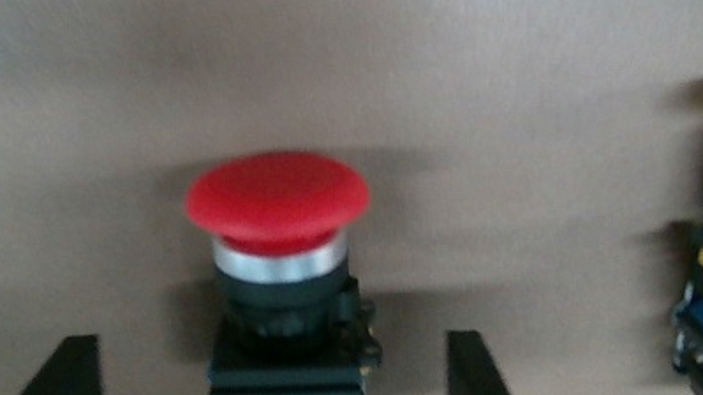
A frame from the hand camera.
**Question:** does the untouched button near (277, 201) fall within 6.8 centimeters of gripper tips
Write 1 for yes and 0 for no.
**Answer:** 1

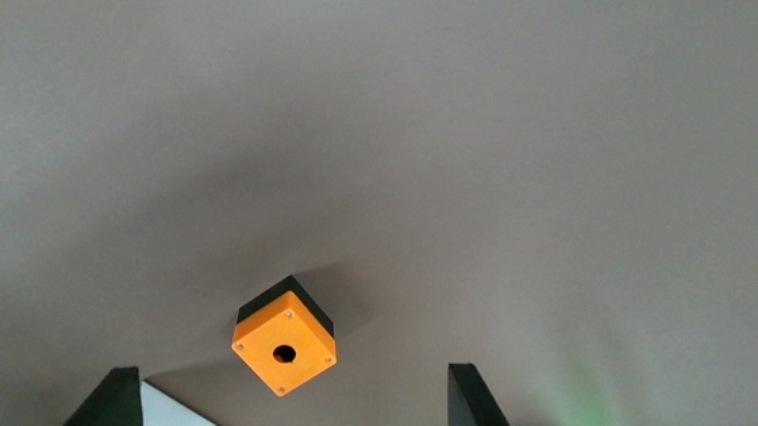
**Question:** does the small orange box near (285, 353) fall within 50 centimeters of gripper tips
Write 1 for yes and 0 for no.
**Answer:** 1

